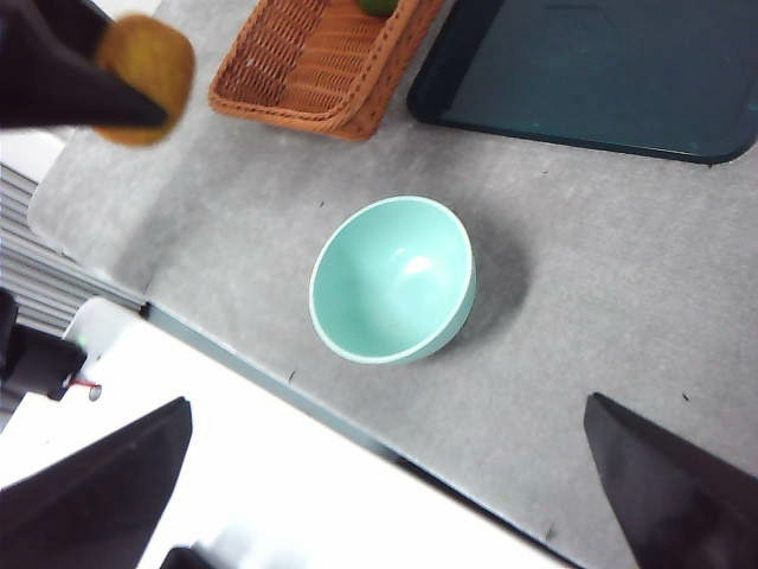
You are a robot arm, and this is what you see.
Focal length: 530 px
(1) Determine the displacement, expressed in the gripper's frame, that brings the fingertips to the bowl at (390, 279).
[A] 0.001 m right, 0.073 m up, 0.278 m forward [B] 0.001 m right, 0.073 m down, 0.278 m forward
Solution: [B] 0.001 m right, 0.073 m down, 0.278 m forward
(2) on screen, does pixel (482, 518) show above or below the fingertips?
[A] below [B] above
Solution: [A] below
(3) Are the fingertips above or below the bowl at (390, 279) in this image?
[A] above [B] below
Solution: [B] below
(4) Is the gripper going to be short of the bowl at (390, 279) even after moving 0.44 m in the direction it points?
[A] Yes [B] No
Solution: [B] No
